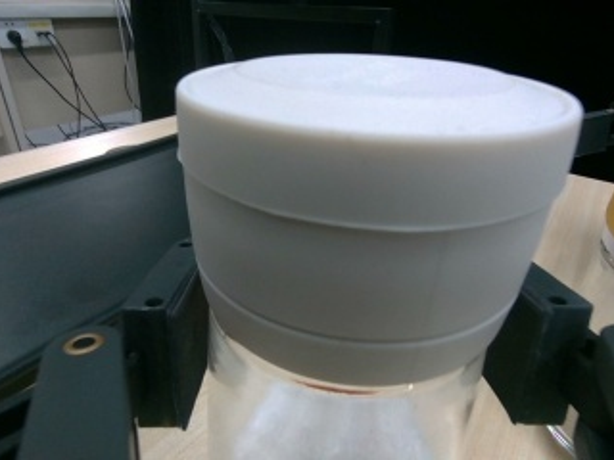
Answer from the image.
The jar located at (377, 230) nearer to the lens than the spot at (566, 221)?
Yes

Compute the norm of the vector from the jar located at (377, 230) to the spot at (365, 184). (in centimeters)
Roughly 0.6 centimeters

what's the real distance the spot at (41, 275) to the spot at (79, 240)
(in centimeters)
Roughly 3.6 centimeters

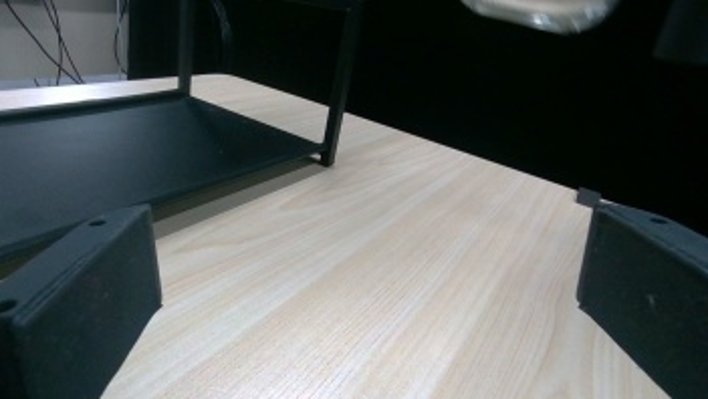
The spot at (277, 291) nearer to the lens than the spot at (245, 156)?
Yes

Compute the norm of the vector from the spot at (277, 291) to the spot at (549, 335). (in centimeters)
Roughly 13.8 centimeters

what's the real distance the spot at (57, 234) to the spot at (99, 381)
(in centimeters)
Roughly 16.2 centimeters

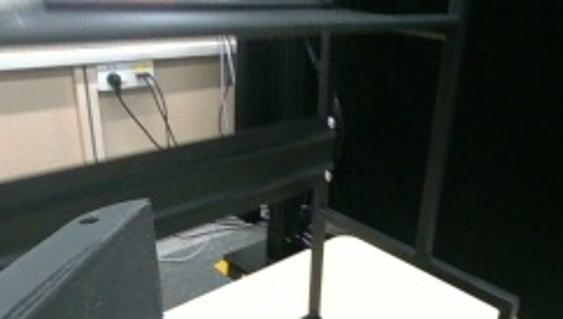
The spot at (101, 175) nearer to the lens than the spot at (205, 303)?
Yes

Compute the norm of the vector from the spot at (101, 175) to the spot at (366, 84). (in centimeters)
Roughly 106.3 centimeters

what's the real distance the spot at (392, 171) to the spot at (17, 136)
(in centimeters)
Roughly 100.9 centimeters

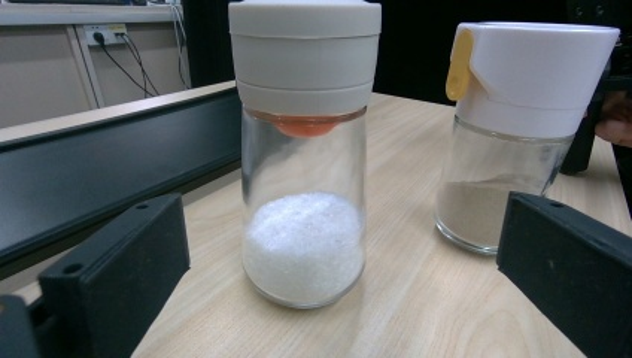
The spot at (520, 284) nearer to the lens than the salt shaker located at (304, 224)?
Yes

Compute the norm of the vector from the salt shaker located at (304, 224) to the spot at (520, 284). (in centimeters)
Roughly 7.4 centimeters

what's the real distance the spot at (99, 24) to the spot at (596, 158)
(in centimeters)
Roughly 166.6 centimeters

